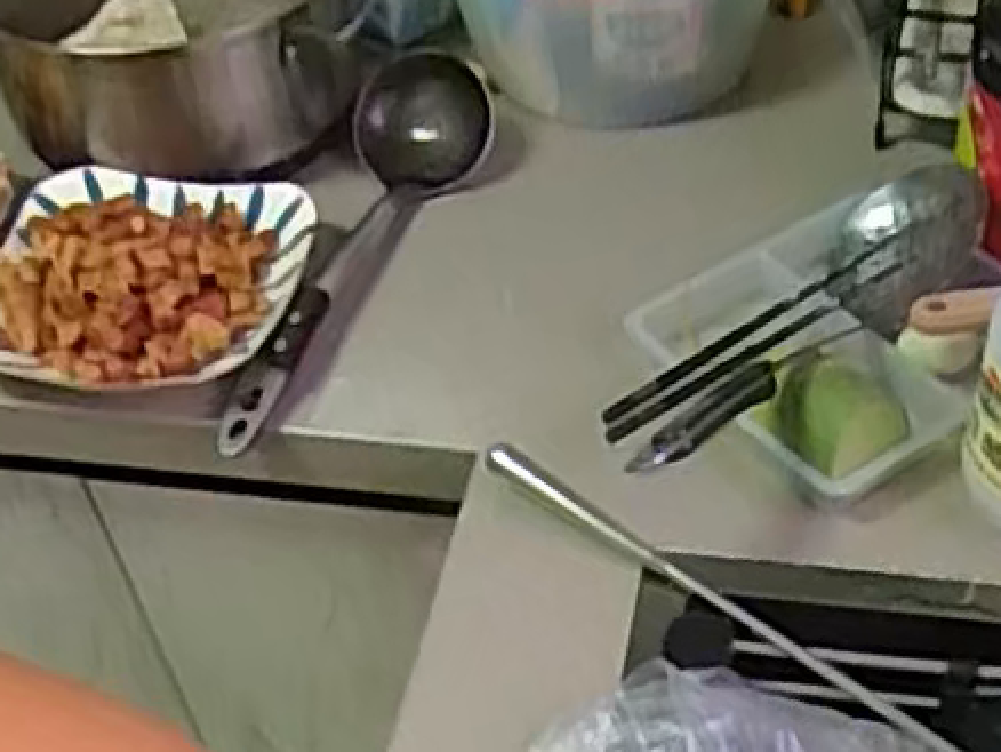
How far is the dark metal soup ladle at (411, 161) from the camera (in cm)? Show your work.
Endpoints: (419, 49), (238, 456)
True span ≈ 28.2 cm
Span in the image = √((419 − 238)² + (456 − 49)²) = 445 px
Focal length ≈ 1450 px
Depth = focal length × true span / span in the image = 1450 × 28.2 / 445 = 91.9 cm
